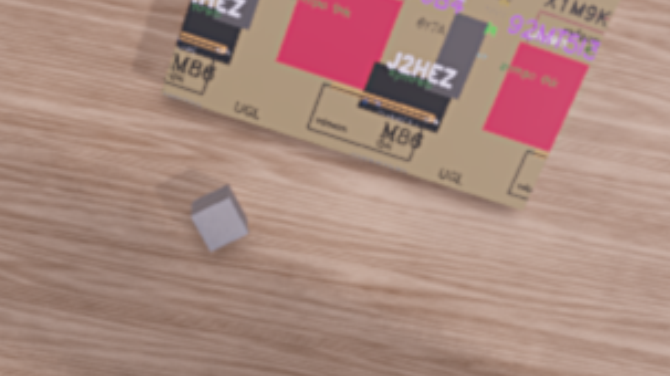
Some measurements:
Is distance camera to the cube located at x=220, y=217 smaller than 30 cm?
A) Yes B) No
B)
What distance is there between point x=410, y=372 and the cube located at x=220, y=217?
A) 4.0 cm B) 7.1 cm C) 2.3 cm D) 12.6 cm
D)
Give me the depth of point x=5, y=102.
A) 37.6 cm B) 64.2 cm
A)
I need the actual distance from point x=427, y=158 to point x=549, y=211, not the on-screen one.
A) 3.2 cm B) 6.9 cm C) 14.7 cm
B)
